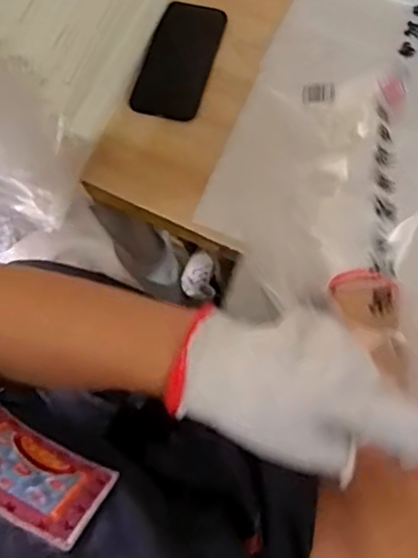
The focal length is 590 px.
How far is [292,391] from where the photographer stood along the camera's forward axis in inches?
12.35

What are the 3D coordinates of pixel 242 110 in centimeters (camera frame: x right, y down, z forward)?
(3.7, -18.7, 63.2)

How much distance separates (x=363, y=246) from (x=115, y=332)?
0.674ft

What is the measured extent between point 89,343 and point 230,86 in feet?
1.267

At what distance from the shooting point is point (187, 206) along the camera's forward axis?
0.618 metres

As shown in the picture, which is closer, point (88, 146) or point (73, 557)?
point (73, 557)

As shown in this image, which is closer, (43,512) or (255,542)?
(43,512)

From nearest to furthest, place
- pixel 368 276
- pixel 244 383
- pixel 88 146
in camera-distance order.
pixel 244 383, pixel 368 276, pixel 88 146

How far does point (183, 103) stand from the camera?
0.646 metres

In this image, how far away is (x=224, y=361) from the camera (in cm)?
34.4

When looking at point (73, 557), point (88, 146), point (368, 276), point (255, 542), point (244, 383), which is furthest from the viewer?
point (88, 146)

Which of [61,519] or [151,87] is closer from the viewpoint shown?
[61,519]

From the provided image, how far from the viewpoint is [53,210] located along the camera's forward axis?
632 mm

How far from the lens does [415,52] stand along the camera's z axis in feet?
2.030

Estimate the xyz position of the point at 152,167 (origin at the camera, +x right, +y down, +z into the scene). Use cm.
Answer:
(-6.1, -12.3, 64.6)

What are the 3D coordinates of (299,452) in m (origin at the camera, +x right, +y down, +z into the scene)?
(0.048, 0.087, 0.326)

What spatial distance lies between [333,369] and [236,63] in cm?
44.9

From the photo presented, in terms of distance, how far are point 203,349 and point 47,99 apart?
291 mm

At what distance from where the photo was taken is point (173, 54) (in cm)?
66.3

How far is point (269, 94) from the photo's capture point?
0.622m

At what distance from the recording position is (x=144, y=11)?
626mm

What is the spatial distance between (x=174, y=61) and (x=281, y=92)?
137mm
